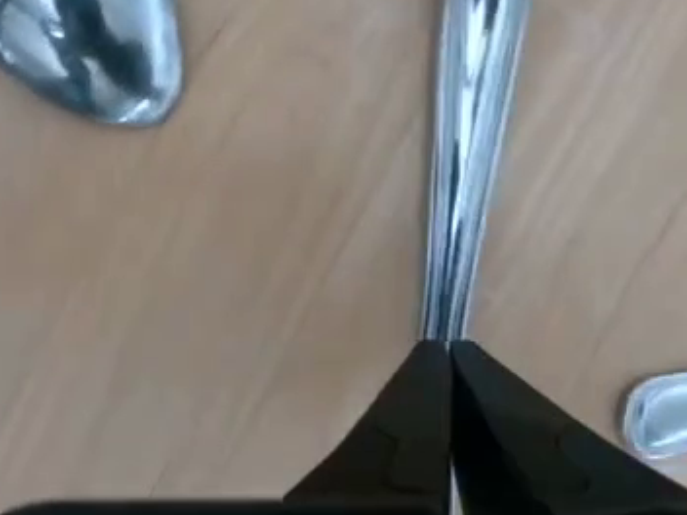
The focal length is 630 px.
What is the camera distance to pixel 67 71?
0.422 ft

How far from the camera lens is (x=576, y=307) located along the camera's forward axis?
0.149 metres

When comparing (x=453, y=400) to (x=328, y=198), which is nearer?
(x=453, y=400)

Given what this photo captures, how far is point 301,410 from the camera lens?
145 millimetres

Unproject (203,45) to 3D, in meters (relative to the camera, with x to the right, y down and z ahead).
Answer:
(-0.029, -0.044, 0.135)

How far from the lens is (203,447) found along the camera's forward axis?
14.4 centimetres

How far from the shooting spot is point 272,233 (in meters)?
0.140

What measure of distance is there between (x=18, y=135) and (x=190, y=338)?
55 millimetres

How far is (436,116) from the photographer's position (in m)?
0.139

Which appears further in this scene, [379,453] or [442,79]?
[442,79]

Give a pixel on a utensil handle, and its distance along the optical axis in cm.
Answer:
(465, 119), 13.7 cm

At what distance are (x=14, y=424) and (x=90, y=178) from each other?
0.055 meters

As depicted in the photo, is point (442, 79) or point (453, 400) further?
point (442, 79)

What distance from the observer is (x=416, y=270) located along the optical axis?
5.67 inches

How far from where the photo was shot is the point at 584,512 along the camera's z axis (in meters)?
0.054

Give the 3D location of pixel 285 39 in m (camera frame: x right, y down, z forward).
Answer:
(-0.012, -0.046, 0.136)

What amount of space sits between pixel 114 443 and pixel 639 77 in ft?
0.477

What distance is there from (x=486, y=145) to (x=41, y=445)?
117mm
